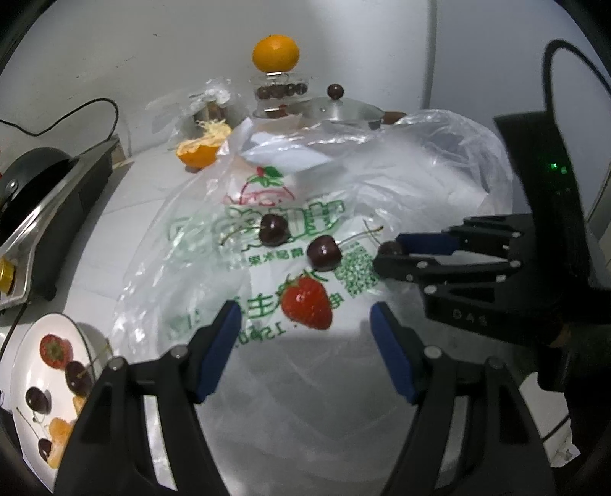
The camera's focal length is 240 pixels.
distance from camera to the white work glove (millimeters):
Not found.
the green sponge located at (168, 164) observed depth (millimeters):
Can't see any green sponge.
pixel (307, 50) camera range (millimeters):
456
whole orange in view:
Yes.
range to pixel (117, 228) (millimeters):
248
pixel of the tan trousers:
Tan trousers not visible.
